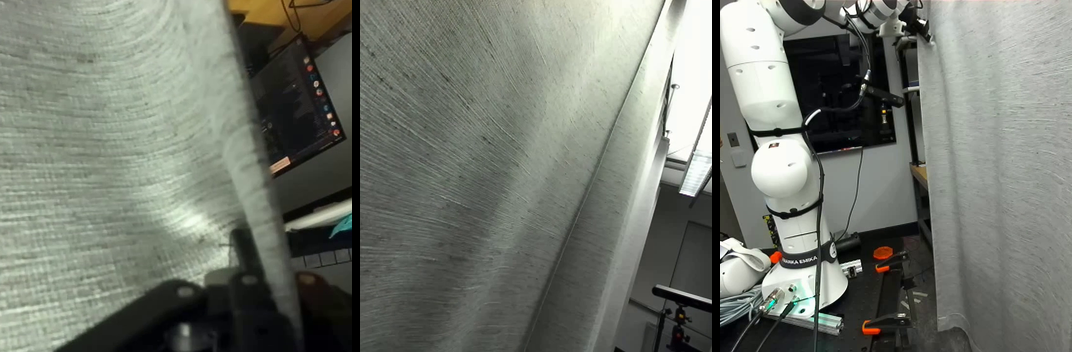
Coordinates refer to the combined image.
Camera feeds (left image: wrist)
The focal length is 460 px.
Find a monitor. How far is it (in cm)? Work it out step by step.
Location: (297, 105)
Opposite edges: (270, 59), (310, 157)
Span in the image = √((310 - 270)² + (157 - 59)²) = 106 px
Actual span ≈ 31.1 cm
Distance = focal length · actual span / span in the image = 460 · 31.1 / 106 = 135.0 cm
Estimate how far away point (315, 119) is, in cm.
120.3
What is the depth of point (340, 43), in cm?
151.6
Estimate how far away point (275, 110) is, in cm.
133.4
